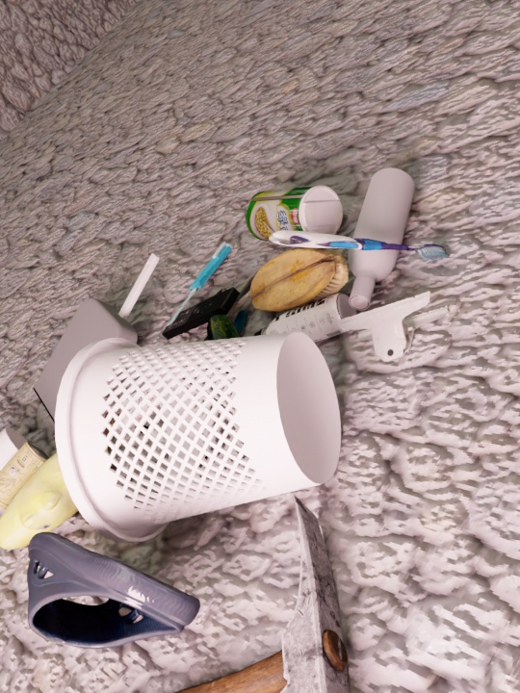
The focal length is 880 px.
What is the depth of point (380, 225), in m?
0.931
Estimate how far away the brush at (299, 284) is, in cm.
96.5
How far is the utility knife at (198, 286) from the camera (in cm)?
118.0
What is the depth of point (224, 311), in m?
1.073
